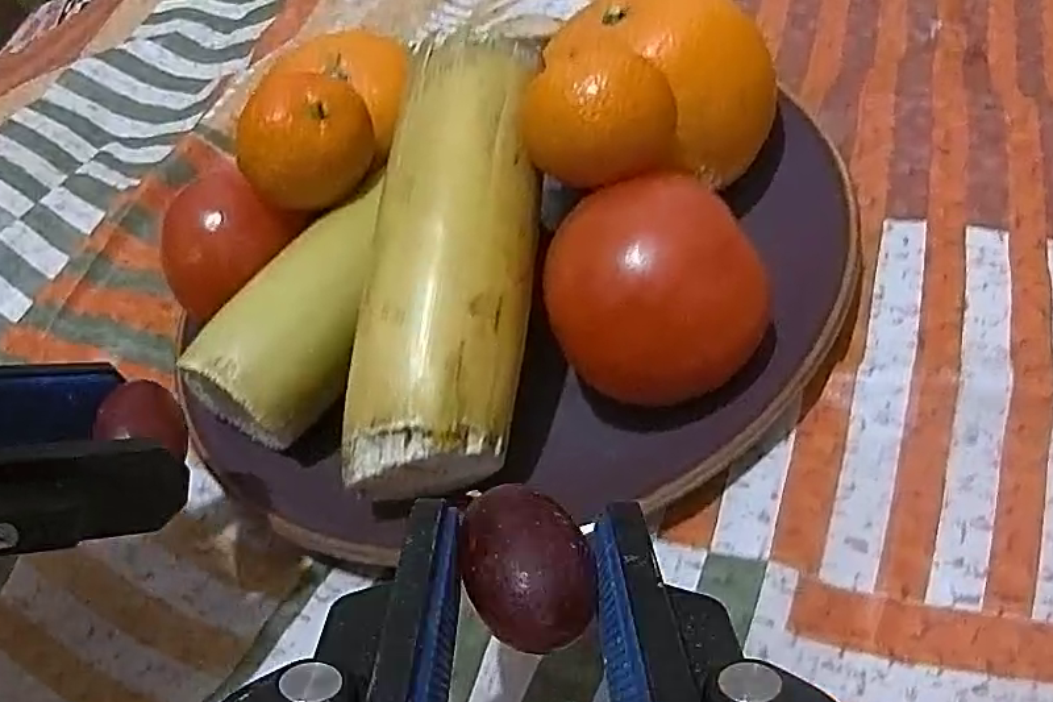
Is the tomato at (654, 283) less broad than 20 millimeters?
no
What is the camera-frame offset (left/right, up/down, forward/back) of the round brown plate at (589, 449) relative to the tomato at (654, 283)?
11 millimeters left / 35 millimeters down / 19 millimeters forward
